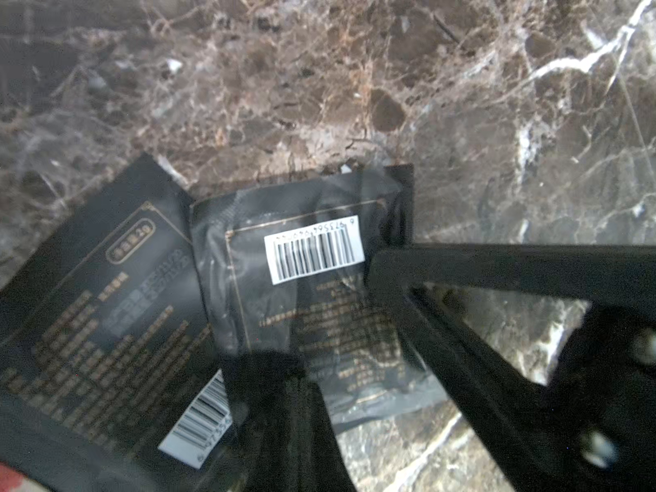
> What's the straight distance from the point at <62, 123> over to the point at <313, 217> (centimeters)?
About 7.9 centimeters apart.
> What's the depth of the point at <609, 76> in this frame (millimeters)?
167 millimeters, roughly.
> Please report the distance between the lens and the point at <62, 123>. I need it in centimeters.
Roughly 7.2 centimeters from the viewpoint.
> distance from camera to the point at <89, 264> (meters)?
0.074 meters.
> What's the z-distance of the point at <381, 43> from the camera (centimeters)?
About 11.2 centimeters from the camera.
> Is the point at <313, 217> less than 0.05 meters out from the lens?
nope
